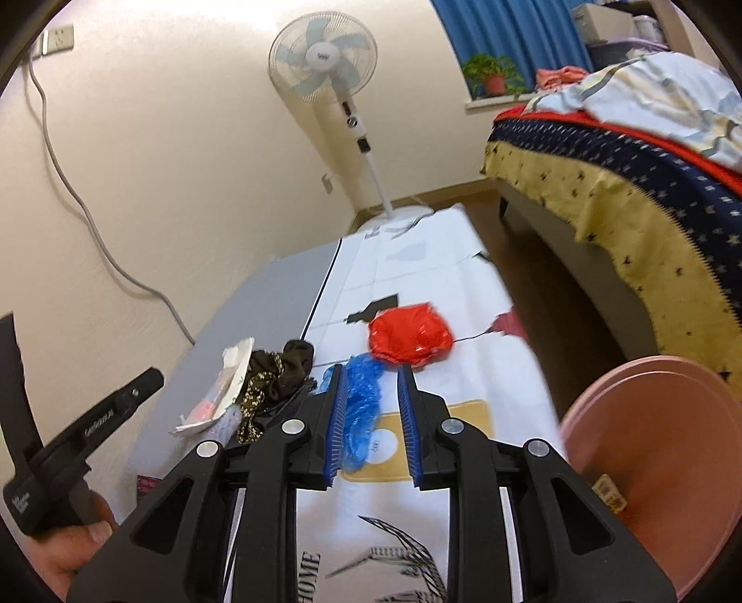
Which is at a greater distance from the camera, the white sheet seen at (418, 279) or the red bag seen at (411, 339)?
The white sheet.

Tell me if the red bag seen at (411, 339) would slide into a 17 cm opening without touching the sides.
yes

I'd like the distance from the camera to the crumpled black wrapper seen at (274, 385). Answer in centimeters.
Close to 25.5 cm.

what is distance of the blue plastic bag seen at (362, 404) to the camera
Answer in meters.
Roughly 0.212 m.

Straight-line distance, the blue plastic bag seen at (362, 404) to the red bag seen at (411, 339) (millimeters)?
Looks like 69 mm.

